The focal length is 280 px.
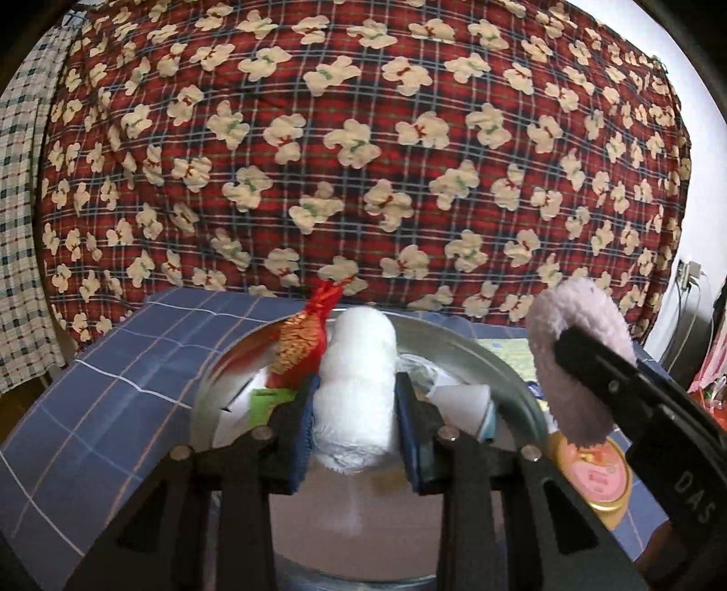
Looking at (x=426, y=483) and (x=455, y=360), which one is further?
(x=455, y=360)

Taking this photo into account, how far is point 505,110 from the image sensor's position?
0.962ft

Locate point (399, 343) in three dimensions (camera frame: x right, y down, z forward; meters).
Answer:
(0.051, 0.038, 0.320)

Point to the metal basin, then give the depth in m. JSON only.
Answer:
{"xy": [514, 378], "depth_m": 0.223}

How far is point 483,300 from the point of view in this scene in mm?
462

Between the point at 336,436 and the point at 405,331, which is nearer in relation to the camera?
the point at 336,436

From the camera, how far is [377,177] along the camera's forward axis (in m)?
0.35

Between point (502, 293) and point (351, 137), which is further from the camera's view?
point (502, 293)

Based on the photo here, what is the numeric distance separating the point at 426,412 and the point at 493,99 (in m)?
0.44

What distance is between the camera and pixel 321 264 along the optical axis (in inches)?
16.60

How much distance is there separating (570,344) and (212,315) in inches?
16.53

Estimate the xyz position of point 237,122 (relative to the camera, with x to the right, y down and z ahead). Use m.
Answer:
(-0.172, -0.275, 0.310)

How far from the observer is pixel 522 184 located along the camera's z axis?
353mm

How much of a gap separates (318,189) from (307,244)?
0.09 metres

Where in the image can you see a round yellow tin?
(590, 478)

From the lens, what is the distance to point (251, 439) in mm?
75

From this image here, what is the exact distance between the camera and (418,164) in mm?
343

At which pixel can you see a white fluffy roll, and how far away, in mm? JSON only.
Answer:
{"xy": [356, 386], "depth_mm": 100}

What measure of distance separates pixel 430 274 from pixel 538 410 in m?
0.28

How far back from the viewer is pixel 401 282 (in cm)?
43.7
